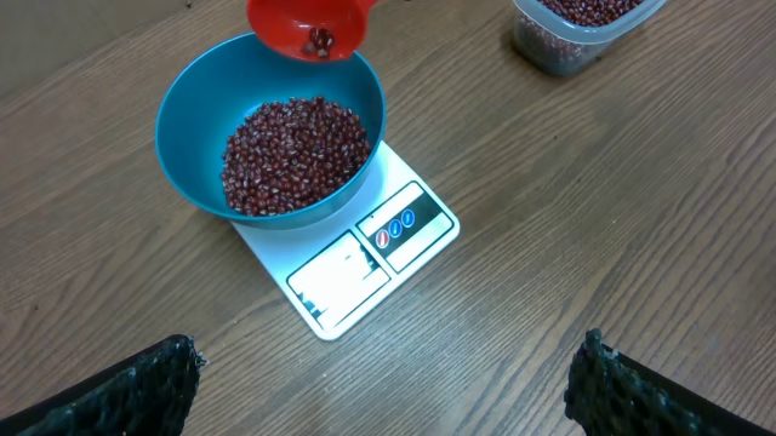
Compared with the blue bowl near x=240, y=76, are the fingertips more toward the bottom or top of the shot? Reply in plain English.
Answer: The fingertips are closer to the bottom edge than the blue bowl near x=240, y=76.
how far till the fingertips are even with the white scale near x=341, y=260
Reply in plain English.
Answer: 20.7 centimetres or so.
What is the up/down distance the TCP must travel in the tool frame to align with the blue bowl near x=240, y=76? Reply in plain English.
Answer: I'd say 3.4 centimetres up.
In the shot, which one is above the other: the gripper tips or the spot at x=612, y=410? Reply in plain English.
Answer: In the shot, the gripper tips are above the spot at x=612, y=410.
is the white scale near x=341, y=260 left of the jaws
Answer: Yes
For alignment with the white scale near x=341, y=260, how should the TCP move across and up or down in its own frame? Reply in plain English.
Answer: You'd move 4.0 centimetres left and 10.3 centimetres down.
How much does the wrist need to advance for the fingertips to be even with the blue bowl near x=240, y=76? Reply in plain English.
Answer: 28.3 centimetres.
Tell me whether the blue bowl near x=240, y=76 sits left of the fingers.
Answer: Yes
